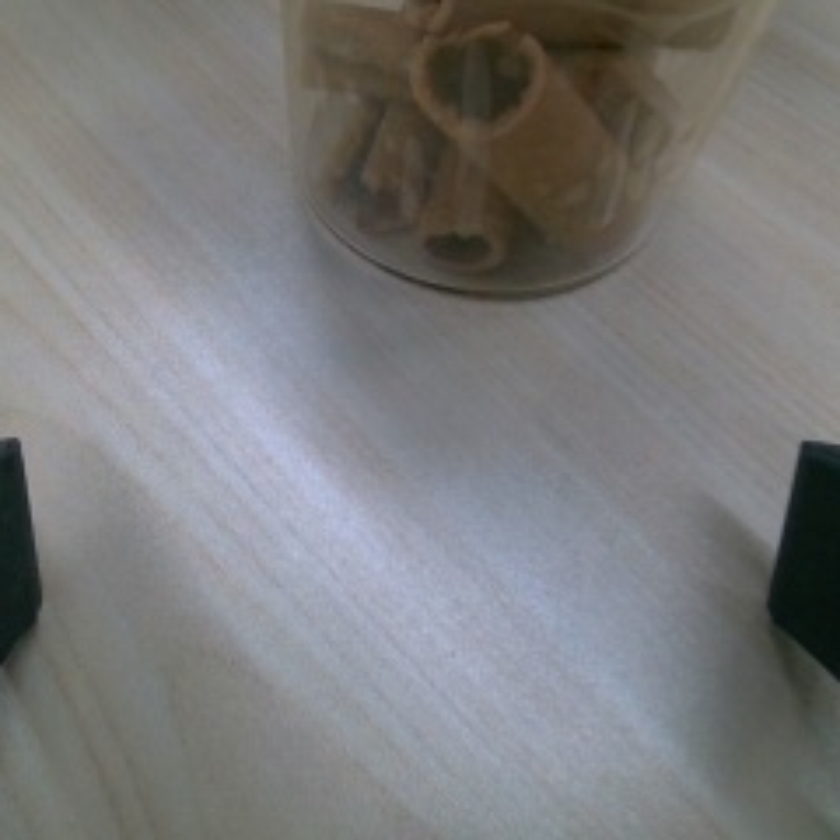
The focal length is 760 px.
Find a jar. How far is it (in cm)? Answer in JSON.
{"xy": [502, 117], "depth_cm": 9.2}
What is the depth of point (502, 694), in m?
0.091
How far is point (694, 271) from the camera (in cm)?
12.0
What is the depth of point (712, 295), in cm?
11.8
